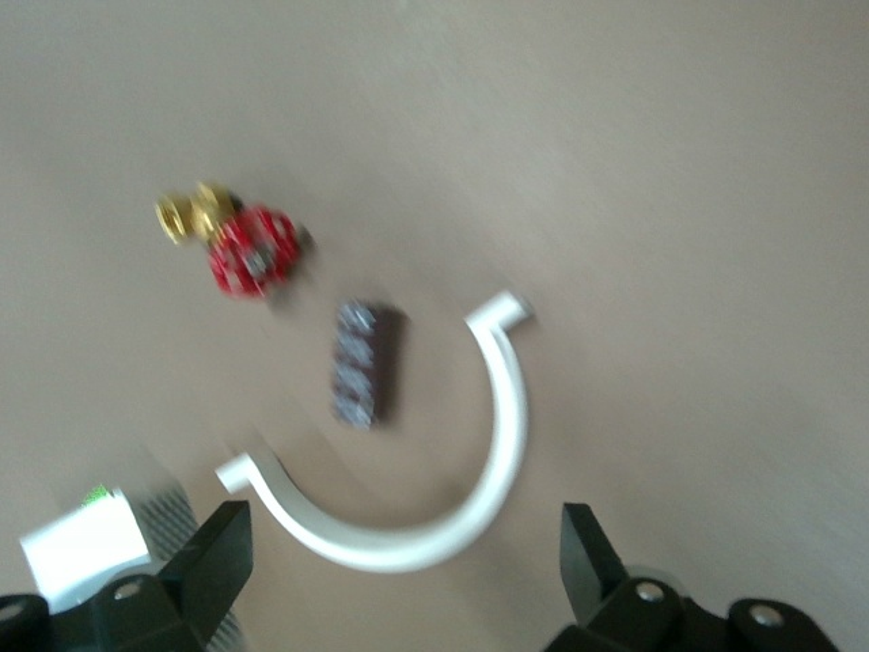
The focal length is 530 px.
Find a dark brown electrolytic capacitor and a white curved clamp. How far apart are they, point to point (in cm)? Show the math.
Dark brown electrolytic capacitor: pixel (370, 326), depth ≈ 26.3 cm
White curved clamp: pixel (363, 549), depth ≈ 27.9 cm
Difference across the image ≈ 11.9 cm
Depth difference = 27.9 − 26.3 = 1.6 cm
Total distance = √(difference across the image² + depth difference²) = √(11.9² + 1.6²) = 12.0 cm
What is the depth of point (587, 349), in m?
0.256
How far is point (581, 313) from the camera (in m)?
0.256
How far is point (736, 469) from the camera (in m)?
0.239
